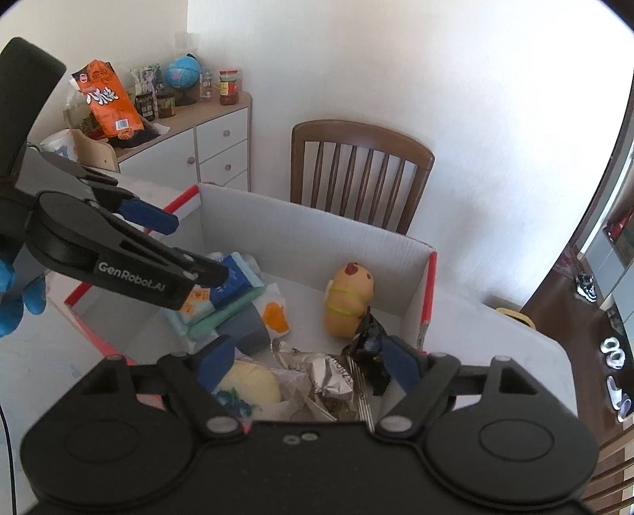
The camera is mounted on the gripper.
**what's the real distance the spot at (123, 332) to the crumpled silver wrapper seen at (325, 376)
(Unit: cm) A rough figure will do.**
21 cm.

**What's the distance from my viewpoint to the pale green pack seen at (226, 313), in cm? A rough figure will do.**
27 cm.

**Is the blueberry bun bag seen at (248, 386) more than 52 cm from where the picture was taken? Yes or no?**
No.

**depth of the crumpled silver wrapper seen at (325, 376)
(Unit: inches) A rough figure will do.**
9 in.

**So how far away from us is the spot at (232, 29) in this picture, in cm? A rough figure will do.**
78 cm.

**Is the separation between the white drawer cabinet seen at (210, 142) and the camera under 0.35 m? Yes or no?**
No.

